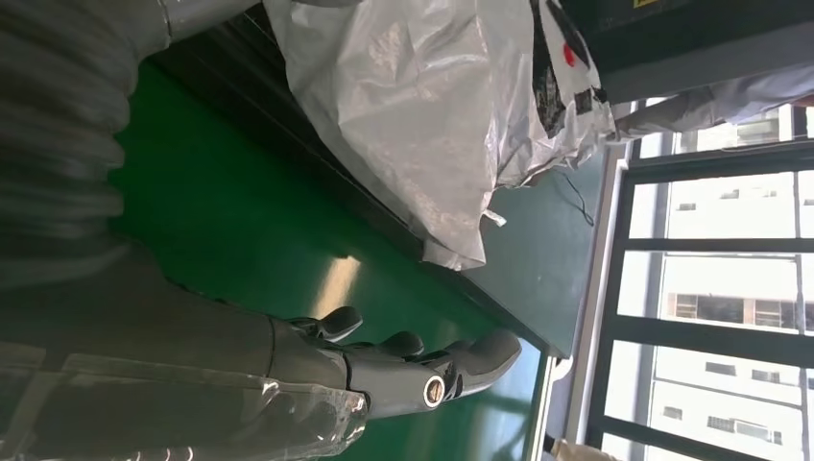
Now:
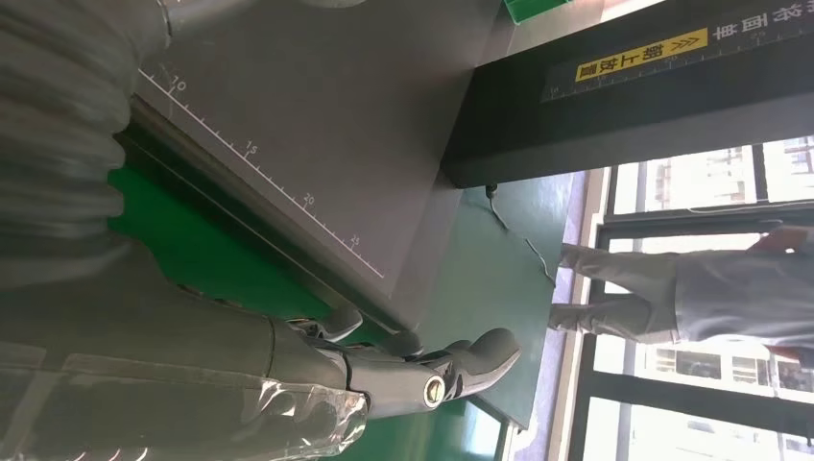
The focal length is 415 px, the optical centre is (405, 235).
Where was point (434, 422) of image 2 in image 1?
hidden
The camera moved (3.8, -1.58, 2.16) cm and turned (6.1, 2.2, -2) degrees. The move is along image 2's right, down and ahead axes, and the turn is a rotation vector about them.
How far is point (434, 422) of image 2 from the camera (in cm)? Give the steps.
Match in image 1: hidden, so can't triangulate
Depth ≈ 48.3 cm
